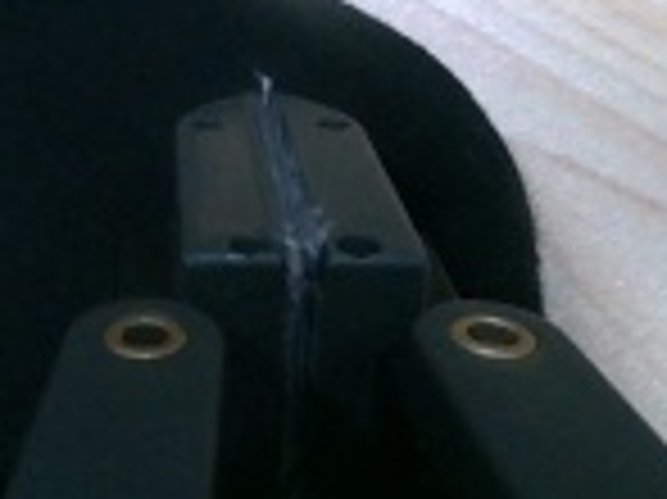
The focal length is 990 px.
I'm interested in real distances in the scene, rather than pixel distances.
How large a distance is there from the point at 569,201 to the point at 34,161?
6.1 centimetres

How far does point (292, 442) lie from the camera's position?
3.25 inches

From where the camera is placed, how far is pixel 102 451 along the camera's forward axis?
0.060 m

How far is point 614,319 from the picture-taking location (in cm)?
11.4

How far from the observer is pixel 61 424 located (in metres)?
0.062

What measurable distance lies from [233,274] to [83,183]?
2.7cm

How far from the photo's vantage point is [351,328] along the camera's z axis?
0.079 m

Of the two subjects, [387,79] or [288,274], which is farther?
[387,79]

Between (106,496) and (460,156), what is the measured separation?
0.183 ft

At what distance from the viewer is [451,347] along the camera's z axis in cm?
7.4

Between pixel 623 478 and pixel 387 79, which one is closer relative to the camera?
pixel 623 478

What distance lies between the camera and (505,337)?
0.078 meters

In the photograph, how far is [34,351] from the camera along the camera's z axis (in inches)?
3.56

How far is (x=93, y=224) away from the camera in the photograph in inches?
3.72

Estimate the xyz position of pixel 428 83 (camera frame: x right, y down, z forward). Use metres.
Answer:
(0.010, -0.019, 0.113)

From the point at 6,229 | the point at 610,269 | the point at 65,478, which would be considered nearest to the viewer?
the point at 65,478

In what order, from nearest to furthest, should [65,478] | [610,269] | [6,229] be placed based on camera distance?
1. [65,478]
2. [6,229]
3. [610,269]

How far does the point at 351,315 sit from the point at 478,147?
0.112 ft

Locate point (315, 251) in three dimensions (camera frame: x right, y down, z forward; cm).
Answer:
(-0.2, 0.0, 7.8)

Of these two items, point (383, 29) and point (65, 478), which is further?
point (383, 29)

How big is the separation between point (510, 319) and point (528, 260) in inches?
1.18

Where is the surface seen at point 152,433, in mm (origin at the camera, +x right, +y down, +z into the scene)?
(-11, 11, 62)
